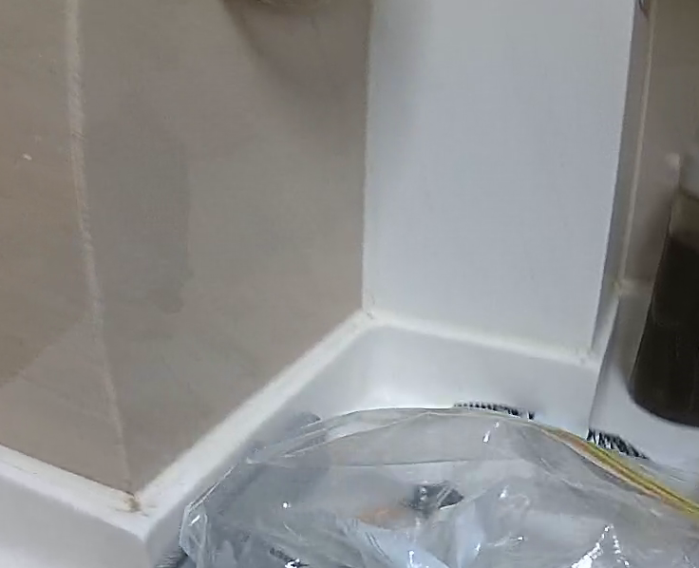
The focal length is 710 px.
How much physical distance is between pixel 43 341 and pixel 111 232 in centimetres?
5.5

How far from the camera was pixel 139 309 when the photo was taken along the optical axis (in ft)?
0.870

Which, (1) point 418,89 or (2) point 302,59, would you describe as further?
(1) point 418,89

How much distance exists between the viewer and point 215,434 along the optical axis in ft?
1.042

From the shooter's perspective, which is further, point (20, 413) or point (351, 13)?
point (351, 13)

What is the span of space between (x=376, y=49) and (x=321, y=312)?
0.509ft

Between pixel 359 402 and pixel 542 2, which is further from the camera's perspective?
pixel 359 402

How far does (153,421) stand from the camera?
0.279 meters

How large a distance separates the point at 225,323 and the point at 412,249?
149 millimetres

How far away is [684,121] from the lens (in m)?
0.462

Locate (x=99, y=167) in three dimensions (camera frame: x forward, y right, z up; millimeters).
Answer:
(235, -87, 43)

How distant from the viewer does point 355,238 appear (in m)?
0.426

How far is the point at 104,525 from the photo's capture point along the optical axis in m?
0.269

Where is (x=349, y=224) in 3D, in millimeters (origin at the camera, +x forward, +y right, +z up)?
(417, 0, 35)

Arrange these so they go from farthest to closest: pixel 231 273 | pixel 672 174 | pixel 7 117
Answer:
1. pixel 672 174
2. pixel 231 273
3. pixel 7 117

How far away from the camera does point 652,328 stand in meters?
0.441

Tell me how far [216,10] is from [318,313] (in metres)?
0.186

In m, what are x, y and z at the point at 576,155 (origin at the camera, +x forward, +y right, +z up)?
(0.371, 0.121, 0.074)

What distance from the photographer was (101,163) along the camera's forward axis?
23.5 cm

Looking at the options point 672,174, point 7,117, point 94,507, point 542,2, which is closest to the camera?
point 7,117

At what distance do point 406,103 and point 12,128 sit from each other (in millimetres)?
230

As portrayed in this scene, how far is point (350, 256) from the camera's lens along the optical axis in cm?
42.6

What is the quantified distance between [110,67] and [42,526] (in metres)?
0.200
